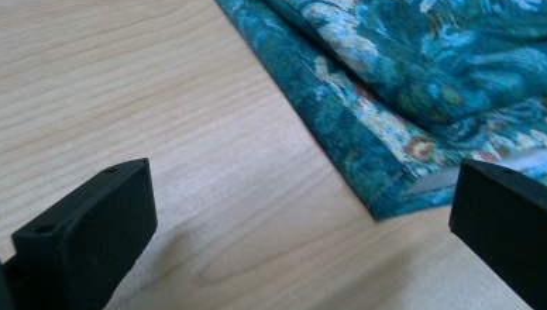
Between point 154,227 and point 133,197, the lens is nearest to point 133,197.
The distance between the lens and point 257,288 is 10 cm.
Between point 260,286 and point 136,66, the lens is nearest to point 260,286.
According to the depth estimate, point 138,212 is 8 cm from the camera.
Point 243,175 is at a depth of 12 cm.
